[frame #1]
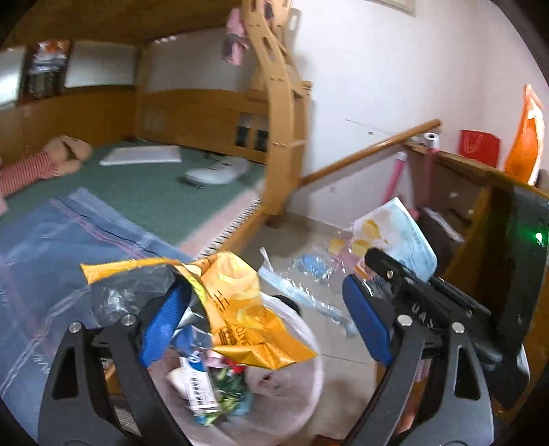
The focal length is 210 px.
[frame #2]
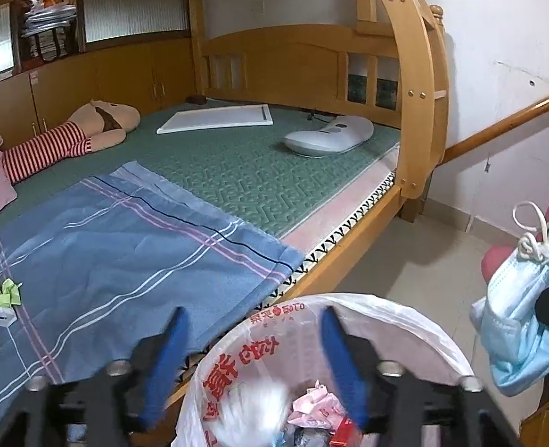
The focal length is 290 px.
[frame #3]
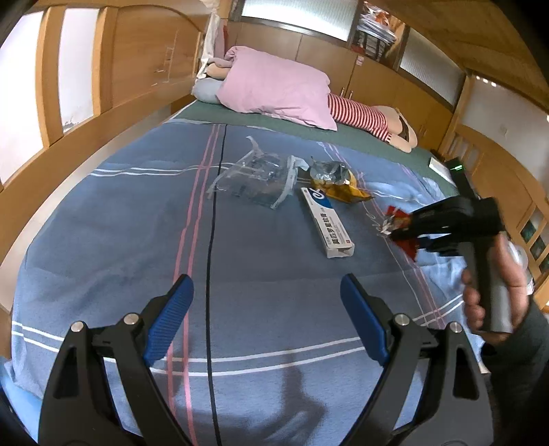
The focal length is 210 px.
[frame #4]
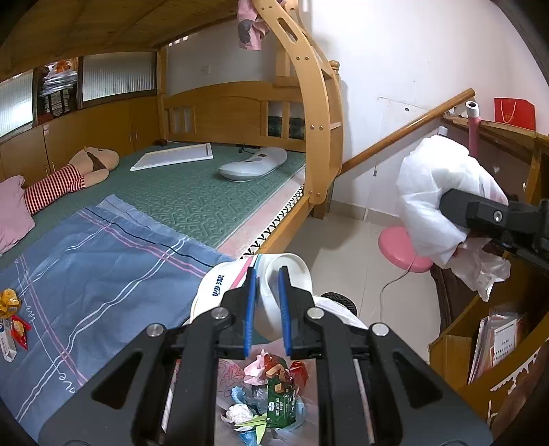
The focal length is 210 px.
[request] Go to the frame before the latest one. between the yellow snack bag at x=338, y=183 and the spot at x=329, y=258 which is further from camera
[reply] The yellow snack bag at x=338, y=183.
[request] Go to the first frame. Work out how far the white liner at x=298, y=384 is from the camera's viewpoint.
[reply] 25.4 centimeters.
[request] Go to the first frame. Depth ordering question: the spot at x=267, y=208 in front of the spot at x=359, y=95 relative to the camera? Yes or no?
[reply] Yes.
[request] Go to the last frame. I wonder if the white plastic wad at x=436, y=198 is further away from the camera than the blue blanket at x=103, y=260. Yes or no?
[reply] No.
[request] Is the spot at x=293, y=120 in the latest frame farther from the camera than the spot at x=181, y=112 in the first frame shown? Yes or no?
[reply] No.
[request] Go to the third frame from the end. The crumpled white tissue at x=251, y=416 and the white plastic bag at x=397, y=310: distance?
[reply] 21.0 centimeters.
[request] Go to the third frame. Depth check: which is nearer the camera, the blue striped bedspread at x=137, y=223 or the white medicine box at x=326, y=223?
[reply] The blue striped bedspread.
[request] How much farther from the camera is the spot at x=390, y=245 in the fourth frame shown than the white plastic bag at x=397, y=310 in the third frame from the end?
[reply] 71.4 centimeters.
